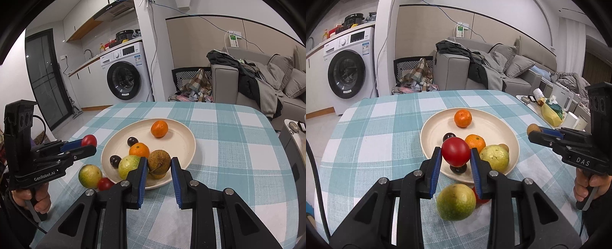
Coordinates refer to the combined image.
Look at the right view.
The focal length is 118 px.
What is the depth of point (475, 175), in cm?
8.6
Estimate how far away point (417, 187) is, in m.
0.067
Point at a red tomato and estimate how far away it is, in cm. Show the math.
Position in the image: (456, 152)
Edge pixels: (444, 140), (466, 162)
Apparent span = √((466 - 444)² + (162 - 140)²) = 31 px
Physical span ≈ 3.0 cm
Distance = focal length · physical span / apparent span = 118 · 3.0 / 31 = 11.4 cm
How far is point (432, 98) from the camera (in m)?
0.381
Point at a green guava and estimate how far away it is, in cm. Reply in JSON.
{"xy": [494, 157], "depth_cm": 15.6}
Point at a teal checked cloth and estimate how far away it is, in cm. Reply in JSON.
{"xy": [382, 138], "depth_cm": 21.5}
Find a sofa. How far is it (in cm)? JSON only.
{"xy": [452, 72], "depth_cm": 88.5}
